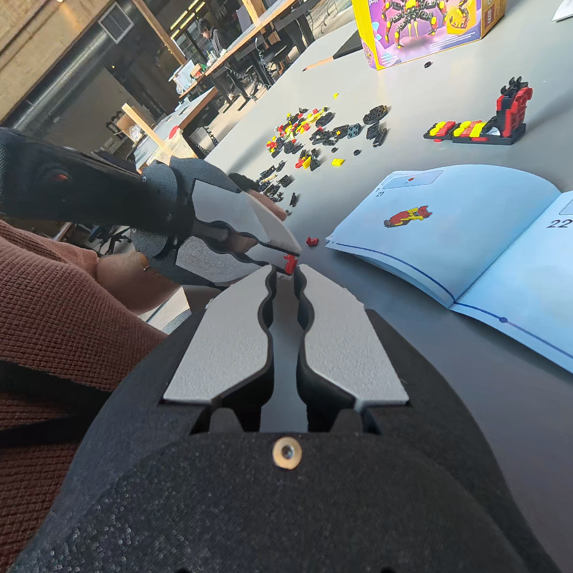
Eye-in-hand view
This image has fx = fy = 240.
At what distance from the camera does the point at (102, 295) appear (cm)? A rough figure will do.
24 centimetres
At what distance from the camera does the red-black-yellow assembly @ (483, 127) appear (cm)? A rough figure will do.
20 centimetres
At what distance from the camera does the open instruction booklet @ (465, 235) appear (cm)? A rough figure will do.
16 centimetres
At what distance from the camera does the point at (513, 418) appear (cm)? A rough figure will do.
12 centimetres
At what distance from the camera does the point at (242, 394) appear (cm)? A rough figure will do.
7 centimetres
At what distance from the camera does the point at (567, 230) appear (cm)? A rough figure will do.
13 centimetres
